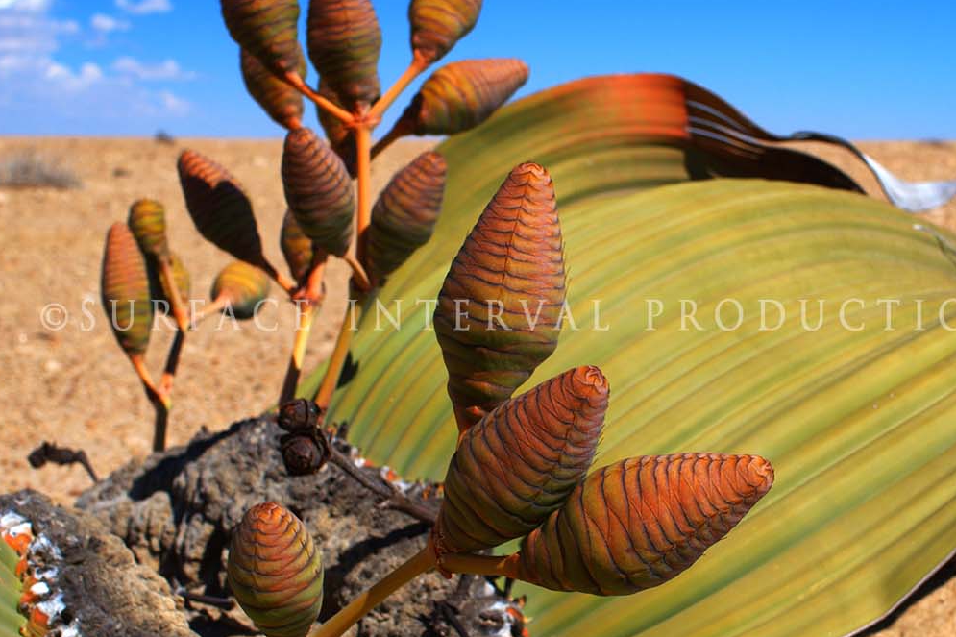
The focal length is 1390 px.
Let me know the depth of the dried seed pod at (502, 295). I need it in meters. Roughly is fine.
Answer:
0.31 meters
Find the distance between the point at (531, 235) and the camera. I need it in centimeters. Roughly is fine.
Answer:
30 centimeters
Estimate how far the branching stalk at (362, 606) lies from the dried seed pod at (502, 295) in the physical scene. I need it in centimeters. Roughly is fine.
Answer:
10 centimeters
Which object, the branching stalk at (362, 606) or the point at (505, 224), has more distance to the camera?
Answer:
The branching stalk at (362, 606)
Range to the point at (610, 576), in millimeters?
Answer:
293 millimeters
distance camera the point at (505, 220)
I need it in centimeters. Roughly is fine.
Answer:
30 centimeters
